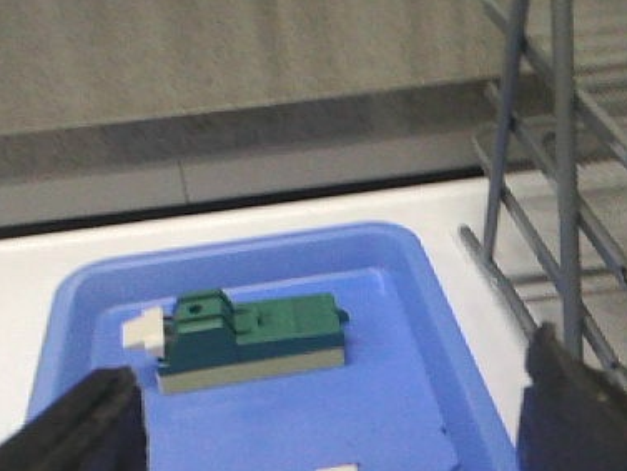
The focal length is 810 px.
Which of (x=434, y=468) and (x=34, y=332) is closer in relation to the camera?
(x=434, y=468)

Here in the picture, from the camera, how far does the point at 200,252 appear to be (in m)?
0.605

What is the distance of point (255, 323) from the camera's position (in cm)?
52.5

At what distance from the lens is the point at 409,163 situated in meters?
0.720

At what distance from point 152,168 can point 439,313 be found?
0.974 ft

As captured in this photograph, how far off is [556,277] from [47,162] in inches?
16.67

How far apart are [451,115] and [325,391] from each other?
0.292 metres

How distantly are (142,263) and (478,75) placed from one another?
1.035 ft

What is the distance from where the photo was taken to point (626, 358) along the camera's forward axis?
505mm

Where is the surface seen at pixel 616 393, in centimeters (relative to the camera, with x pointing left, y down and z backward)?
(-3.7, 1.9, -9.9)

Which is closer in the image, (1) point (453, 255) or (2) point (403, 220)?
(1) point (453, 255)

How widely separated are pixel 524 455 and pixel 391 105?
58.2cm

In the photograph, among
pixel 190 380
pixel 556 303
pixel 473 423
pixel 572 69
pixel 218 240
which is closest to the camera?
pixel 572 69

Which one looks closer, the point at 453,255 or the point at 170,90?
the point at 453,255

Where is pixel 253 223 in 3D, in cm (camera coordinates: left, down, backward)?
(5.1, -1.0, -69.5)

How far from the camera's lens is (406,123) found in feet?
2.275

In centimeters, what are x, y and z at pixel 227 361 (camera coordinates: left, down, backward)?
(5.4, 7.9, -51.4)

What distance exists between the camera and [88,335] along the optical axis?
1.873 feet

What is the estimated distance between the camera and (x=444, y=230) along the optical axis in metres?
0.660

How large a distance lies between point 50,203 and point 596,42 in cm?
45.6

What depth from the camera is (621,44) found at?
22.34 inches

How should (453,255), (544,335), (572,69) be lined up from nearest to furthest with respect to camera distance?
(544,335) < (572,69) < (453,255)

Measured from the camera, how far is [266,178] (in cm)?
71.3
